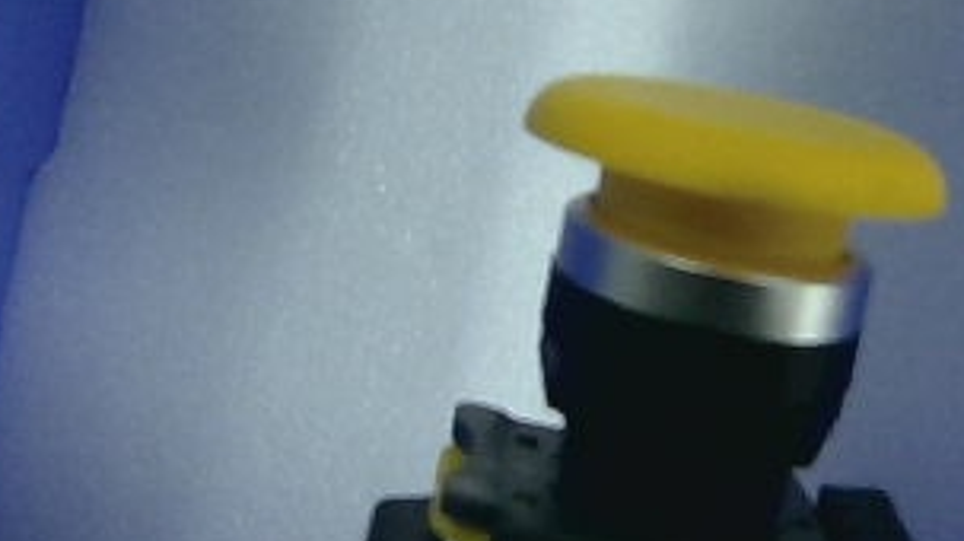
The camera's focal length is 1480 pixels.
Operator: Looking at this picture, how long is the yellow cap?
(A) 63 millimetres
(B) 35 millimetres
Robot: B
